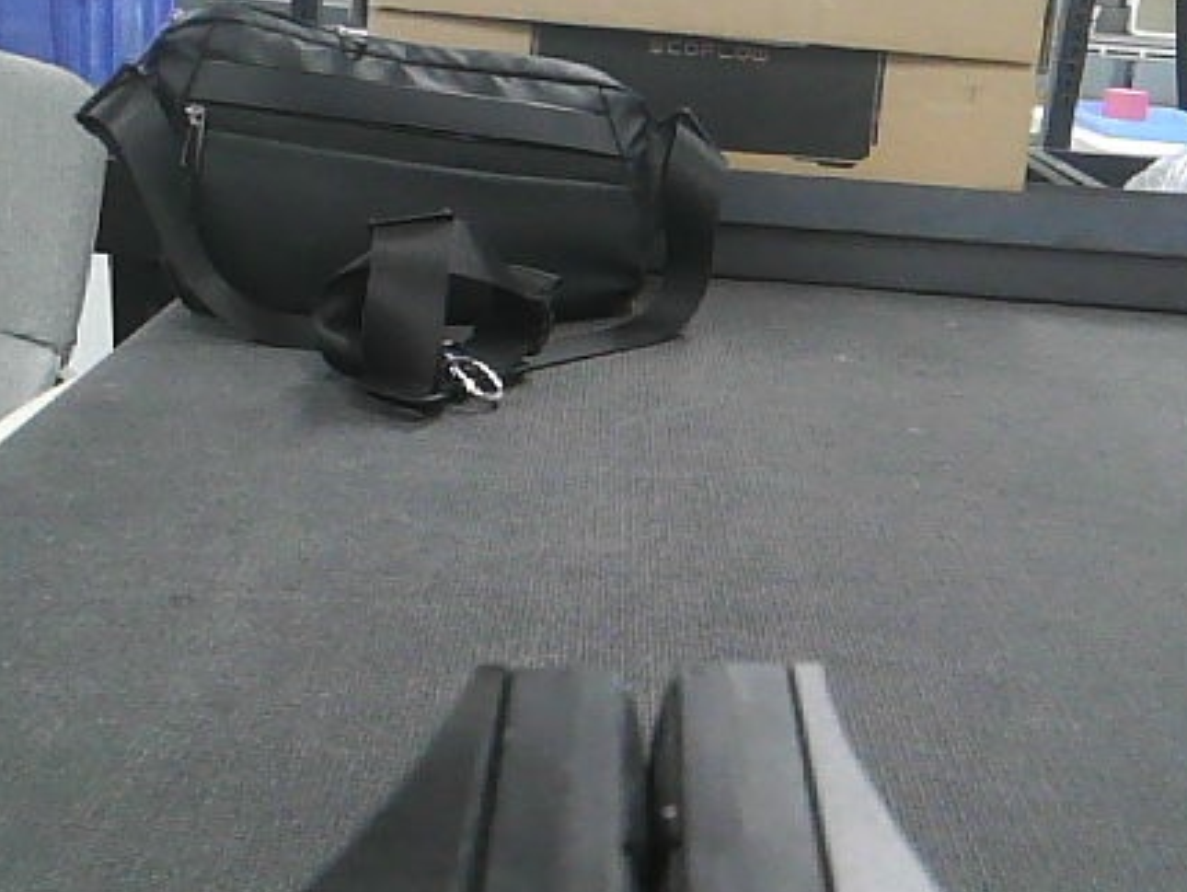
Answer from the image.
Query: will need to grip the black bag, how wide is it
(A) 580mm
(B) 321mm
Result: (B) 321mm
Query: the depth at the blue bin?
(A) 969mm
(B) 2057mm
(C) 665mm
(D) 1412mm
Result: (D) 1412mm
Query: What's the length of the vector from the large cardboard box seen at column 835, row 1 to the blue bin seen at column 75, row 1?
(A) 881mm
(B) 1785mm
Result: (A) 881mm
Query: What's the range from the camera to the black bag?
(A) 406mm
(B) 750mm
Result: (B) 750mm
